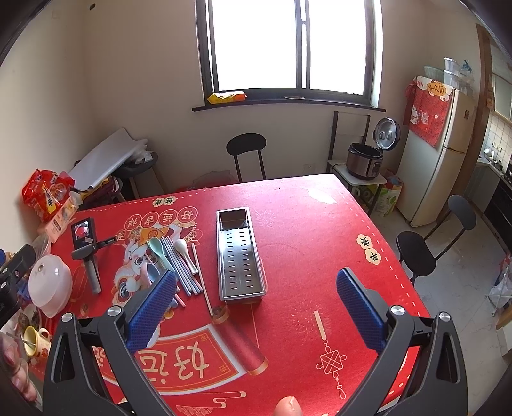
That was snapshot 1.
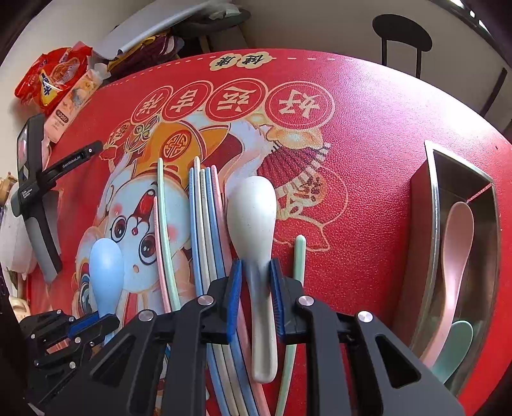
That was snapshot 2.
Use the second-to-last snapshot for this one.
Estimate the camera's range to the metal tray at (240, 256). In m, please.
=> 0.52
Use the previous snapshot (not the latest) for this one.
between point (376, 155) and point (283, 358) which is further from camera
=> point (376, 155)
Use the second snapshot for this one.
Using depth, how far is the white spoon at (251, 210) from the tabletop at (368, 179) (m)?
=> 0.10
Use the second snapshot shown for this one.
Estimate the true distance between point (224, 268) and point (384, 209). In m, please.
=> 0.13
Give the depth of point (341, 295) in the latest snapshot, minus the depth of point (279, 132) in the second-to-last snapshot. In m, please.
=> -1.27
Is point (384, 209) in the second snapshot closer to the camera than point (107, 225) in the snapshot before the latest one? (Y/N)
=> Y
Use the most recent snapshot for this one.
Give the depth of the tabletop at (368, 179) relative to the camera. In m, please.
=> 0.14
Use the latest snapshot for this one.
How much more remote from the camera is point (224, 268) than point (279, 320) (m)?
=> 0.06
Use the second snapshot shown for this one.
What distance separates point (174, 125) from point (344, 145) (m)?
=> 0.19
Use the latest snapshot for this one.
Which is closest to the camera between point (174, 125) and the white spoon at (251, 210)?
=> white spoon at (251, 210)
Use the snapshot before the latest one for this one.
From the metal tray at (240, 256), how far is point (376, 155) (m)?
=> 1.35
